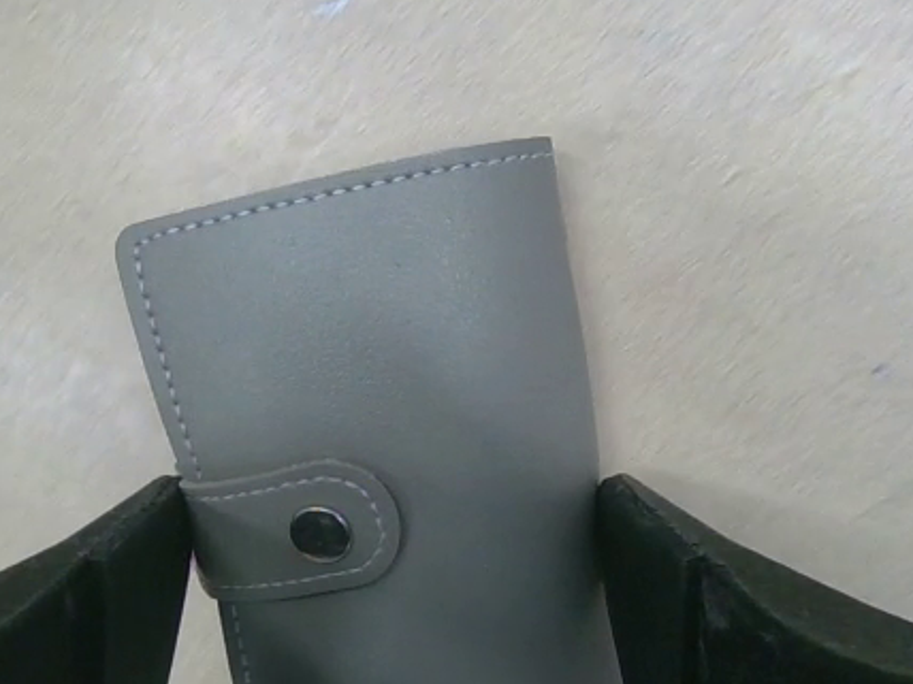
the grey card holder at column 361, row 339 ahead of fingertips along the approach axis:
0.8 centimetres.
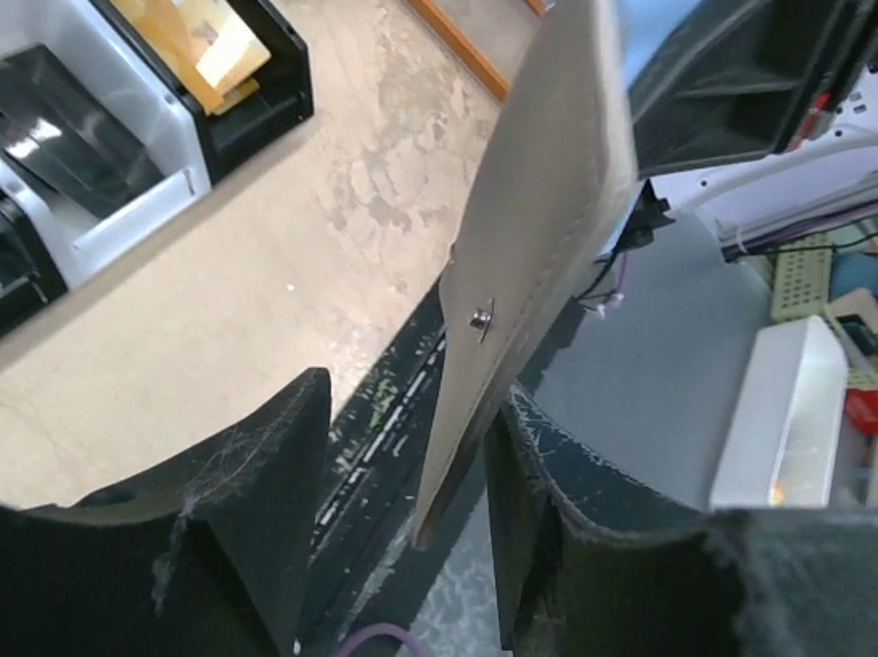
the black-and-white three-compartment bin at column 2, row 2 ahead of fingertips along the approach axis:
31.4 centimetres.
